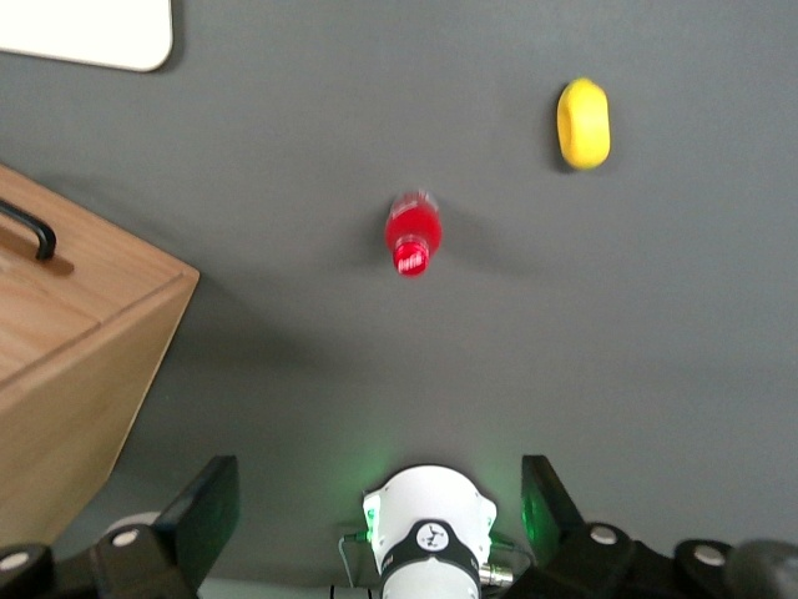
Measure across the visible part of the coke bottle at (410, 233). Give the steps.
Real span ≈ 5.1 cm
Edges: (384, 233), (442, 233)
Span in the image = 442 − 384 = 58 px
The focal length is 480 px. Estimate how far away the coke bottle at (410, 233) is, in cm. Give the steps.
Depth = focal length × real span / span in the image = 480 × 5.1 / 58 = 42.2 cm
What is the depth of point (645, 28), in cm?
46.4
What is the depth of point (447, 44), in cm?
47.4
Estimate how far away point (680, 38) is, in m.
0.467
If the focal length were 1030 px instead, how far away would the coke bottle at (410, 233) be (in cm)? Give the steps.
Depth = focal length × real span / span in the image = 1030 × 5.1 / 58 = 90.6 cm
